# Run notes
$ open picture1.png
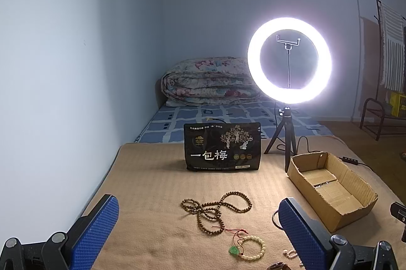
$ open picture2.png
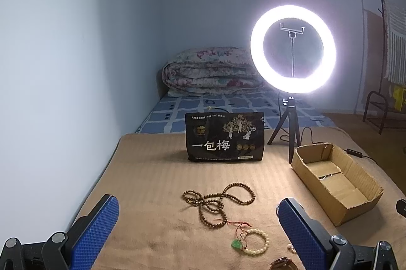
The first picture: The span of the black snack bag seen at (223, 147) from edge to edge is 0.153 metres.
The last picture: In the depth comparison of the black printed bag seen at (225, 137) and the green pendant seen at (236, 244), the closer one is the green pendant.
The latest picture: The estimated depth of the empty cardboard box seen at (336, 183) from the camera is 0.440 metres.
